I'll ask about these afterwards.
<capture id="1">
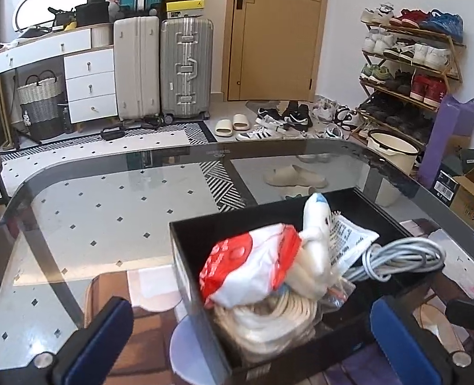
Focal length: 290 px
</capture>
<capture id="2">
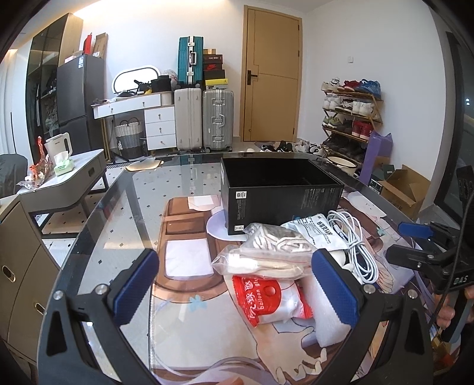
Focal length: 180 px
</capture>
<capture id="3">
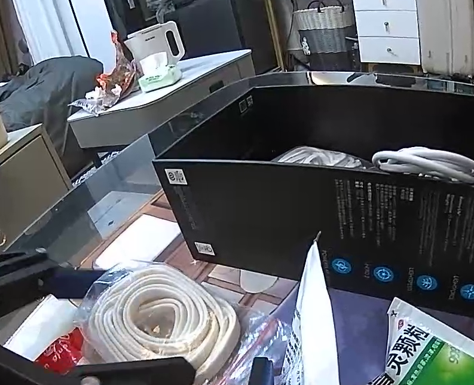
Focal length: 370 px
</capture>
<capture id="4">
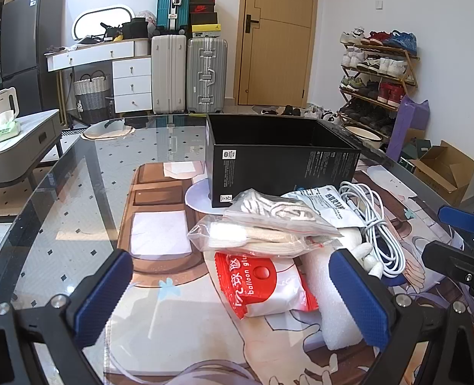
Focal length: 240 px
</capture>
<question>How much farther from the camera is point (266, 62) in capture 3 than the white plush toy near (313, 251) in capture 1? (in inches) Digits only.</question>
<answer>88.0</answer>
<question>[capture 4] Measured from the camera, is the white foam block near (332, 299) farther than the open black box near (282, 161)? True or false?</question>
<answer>false</answer>
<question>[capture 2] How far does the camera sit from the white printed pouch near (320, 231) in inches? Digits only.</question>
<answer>8.6</answer>
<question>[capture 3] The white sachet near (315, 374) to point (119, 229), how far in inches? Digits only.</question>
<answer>9.9</answer>
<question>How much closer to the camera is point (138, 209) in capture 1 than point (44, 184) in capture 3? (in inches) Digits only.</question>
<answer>15.0</answer>
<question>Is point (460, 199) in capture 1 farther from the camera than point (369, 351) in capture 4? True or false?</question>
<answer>true</answer>
